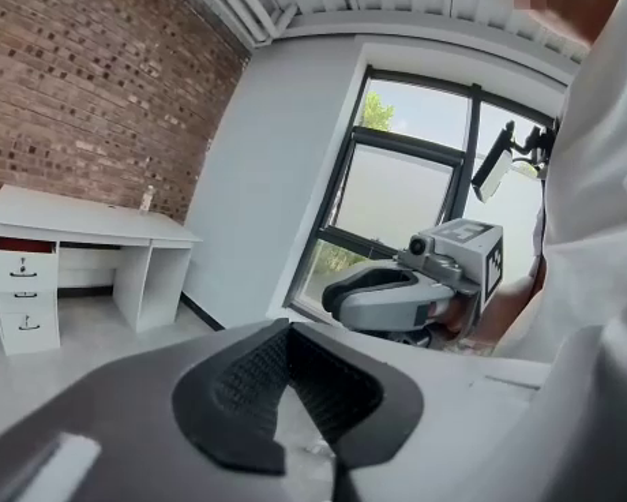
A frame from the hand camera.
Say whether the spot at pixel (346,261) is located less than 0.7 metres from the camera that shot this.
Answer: no
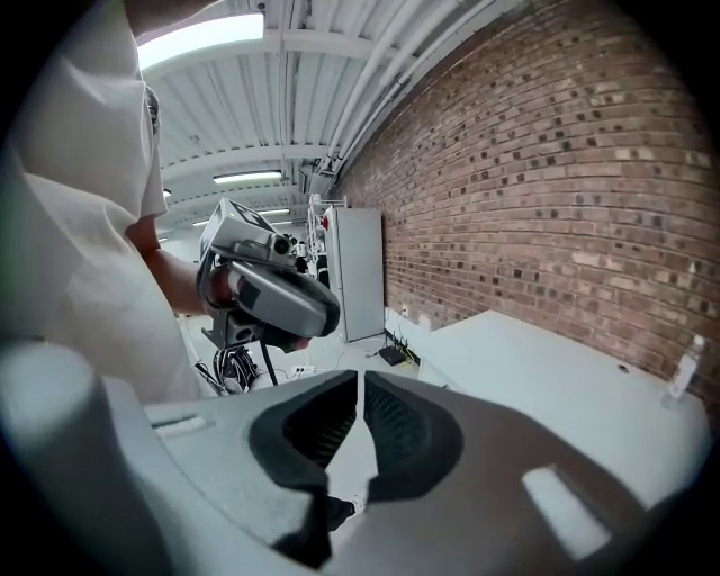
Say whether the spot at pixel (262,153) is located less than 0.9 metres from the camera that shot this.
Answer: no
